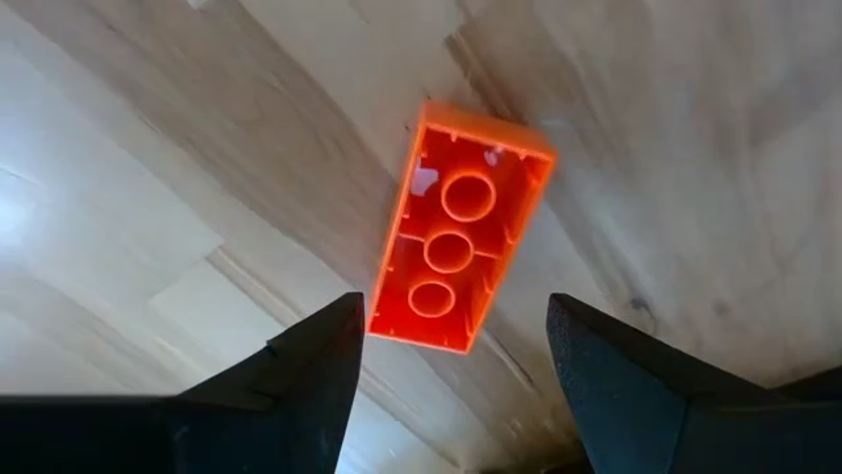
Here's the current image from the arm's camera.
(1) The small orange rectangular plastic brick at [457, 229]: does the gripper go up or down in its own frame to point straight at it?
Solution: Up.
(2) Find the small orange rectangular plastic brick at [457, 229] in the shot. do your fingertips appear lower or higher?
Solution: Lower.
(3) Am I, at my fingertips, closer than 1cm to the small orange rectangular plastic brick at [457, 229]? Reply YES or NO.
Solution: NO.
